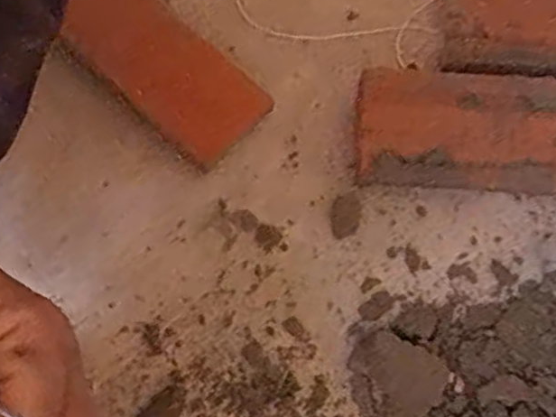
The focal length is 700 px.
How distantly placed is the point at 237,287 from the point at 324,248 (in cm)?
5.6

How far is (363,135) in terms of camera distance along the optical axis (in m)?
0.435

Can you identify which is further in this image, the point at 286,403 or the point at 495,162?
the point at 495,162

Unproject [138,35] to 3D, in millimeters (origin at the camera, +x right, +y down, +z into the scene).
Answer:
(-87, -106, 430)

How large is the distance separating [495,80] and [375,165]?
0.268 ft

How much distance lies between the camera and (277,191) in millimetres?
420

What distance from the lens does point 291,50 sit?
1.500ft

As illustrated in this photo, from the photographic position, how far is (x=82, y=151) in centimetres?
40.9

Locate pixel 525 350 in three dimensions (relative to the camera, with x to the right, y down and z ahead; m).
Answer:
(0.132, 0.077, 0.392)

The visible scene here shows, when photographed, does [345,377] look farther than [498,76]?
No

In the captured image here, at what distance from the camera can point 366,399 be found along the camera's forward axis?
38.3 cm

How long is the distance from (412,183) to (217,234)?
0.118 metres

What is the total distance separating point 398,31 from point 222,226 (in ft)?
0.549

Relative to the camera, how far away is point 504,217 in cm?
42.6

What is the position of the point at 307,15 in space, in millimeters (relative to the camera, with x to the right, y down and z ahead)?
(18, -126, 471)

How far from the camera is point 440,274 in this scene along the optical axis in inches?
16.21

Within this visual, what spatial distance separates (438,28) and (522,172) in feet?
0.347

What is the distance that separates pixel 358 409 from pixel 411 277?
0.081 meters

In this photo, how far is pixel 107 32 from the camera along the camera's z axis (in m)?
0.424

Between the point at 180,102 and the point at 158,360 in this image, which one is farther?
the point at 180,102

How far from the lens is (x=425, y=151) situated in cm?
42.5
